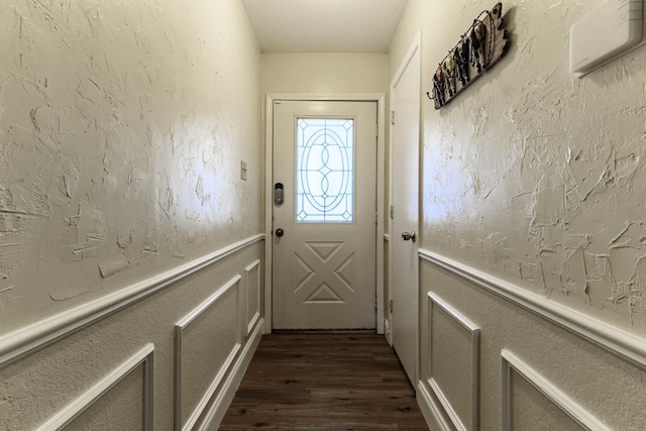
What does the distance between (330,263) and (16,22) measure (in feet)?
8.12

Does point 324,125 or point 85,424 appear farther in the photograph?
point 324,125

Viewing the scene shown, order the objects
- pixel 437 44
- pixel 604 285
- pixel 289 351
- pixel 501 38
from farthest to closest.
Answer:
pixel 289 351 > pixel 437 44 > pixel 501 38 > pixel 604 285

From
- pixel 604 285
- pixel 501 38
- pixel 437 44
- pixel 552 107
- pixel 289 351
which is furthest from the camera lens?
pixel 289 351

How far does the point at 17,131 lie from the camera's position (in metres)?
0.56

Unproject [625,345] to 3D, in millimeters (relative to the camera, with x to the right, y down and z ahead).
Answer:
(536, 231, 586)

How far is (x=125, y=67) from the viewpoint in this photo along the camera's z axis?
86cm

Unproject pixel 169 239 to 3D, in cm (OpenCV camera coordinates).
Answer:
(-52, 8, 112)

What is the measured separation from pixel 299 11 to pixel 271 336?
8.12ft

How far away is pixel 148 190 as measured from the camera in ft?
3.26

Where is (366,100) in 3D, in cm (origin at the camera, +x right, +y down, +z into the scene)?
(37, -98, 281)

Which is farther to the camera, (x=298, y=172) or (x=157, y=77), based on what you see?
(x=298, y=172)

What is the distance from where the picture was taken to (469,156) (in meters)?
1.24

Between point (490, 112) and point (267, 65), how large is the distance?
221cm

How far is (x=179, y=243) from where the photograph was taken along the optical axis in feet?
3.92

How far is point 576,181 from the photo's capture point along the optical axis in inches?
28.1

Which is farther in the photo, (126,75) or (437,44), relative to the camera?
(437,44)

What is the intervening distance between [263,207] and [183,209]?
1.55 meters

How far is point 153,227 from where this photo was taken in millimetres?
1024

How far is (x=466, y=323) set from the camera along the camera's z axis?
1.22 meters

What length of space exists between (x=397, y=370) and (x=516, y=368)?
4.66ft

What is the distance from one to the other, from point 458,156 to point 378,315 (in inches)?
73.0

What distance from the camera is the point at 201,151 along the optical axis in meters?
1.41
